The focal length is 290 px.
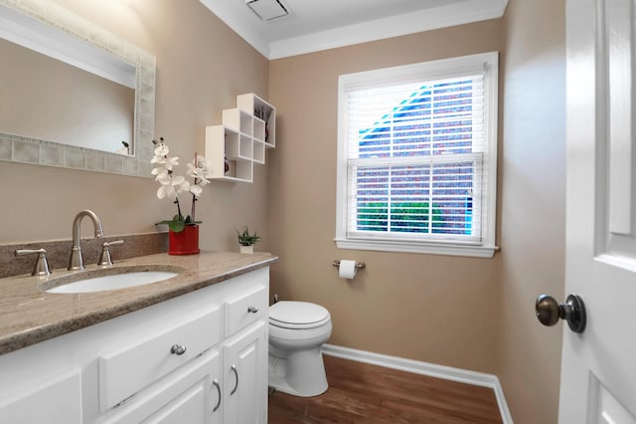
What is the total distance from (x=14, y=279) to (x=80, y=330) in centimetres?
55

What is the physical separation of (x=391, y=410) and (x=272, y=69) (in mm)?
2611

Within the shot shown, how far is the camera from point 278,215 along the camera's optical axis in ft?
8.11

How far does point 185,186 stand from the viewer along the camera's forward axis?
4.73ft

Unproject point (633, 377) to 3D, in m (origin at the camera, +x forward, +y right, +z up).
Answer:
(0.39, 0.41, -0.22)

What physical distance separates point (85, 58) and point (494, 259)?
7.95 ft

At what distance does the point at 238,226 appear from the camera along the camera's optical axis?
2137 mm

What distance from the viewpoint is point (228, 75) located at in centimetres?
202

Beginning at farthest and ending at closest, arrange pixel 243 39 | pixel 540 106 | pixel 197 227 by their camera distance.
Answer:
pixel 243 39
pixel 197 227
pixel 540 106

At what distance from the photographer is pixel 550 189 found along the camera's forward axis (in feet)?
3.43

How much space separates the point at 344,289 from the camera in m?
2.26

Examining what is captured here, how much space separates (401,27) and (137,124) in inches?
72.7

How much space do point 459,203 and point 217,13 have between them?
6.70 ft

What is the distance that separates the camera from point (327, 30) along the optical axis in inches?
88.7

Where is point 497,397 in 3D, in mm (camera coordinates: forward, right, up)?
(1793, 1097, -1133)

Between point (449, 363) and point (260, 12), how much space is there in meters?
2.72

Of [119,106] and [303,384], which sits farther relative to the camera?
[303,384]

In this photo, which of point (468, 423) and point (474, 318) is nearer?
point (468, 423)

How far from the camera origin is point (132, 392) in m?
0.74

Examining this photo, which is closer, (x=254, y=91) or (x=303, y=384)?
(x=303, y=384)

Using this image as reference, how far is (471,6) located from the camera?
1.91m

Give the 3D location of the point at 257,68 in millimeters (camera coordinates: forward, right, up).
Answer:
(2352, -482, 1152)

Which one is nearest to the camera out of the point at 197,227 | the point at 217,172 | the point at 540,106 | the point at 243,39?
the point at 540,106
